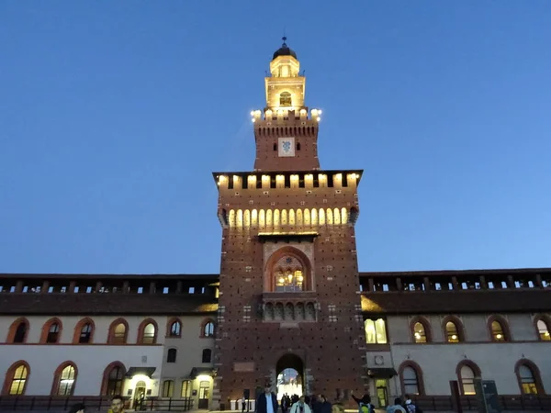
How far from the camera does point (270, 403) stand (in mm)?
12617

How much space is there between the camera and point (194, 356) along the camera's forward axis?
123ft

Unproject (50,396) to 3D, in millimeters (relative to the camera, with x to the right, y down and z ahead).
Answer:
(-18925, 16061, 35281)

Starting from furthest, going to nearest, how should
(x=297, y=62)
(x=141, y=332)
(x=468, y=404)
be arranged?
1. (x=297, y=62)
2. (x=141, y=332)
3. (x=468, y=404)

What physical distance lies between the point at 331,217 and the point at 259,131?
46.7ft

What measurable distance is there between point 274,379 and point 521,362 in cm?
2125

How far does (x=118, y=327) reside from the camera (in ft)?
127

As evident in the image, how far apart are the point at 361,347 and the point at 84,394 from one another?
23722mm

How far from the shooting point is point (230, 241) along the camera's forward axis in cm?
3891

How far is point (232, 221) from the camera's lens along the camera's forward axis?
3972 cm

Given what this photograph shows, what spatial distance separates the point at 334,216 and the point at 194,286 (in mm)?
16002

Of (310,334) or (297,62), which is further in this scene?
(297,62)

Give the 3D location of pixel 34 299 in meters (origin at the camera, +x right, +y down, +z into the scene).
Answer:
(-23.61, 9.13, 41.00)

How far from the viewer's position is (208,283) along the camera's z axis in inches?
1672

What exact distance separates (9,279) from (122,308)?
13717mm

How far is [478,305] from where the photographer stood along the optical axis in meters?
38.5

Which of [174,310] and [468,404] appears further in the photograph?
[174,310]

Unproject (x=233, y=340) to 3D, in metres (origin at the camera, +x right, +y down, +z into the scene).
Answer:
(-3.53, 11.30, 35.41)

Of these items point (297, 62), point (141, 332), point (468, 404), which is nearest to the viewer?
point (468, 404)

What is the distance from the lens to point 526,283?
41625 mm

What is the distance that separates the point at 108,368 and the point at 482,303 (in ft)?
112

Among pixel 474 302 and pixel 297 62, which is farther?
pixel 297 62

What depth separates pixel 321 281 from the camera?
37.3 meters
